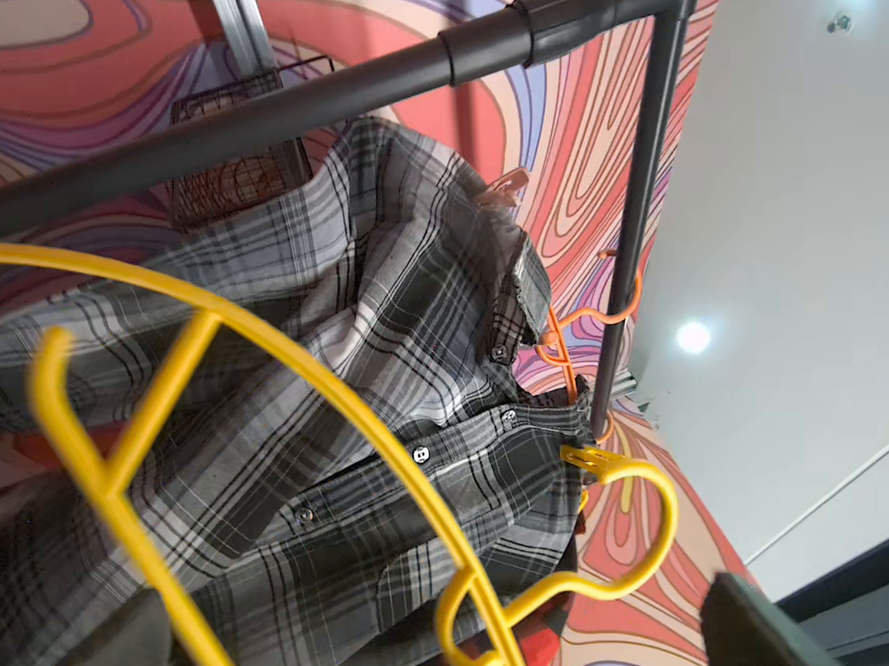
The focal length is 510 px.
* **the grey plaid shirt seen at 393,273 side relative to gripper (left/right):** Left.
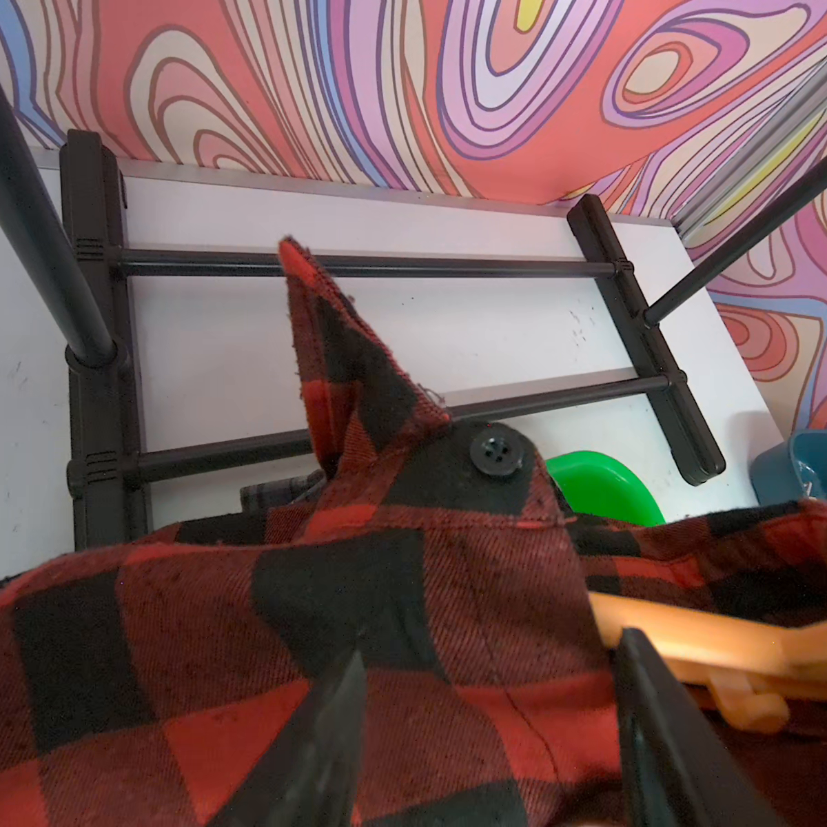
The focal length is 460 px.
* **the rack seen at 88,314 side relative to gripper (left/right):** Left.
